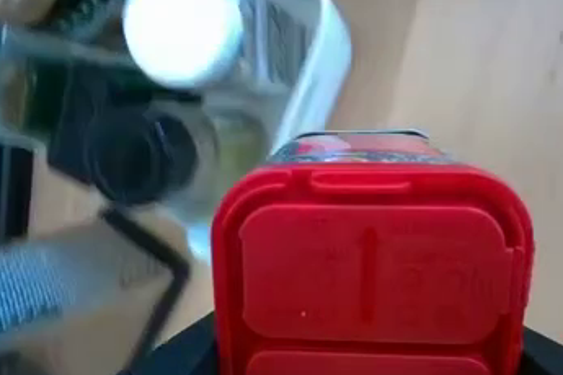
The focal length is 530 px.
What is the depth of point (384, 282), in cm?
7.6
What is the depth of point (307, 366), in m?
0.08
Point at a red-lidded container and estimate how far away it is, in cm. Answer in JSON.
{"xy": [372, 243], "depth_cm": 7.5}
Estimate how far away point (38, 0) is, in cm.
22.7
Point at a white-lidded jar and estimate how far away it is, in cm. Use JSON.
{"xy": [209, 35], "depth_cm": 19.8}
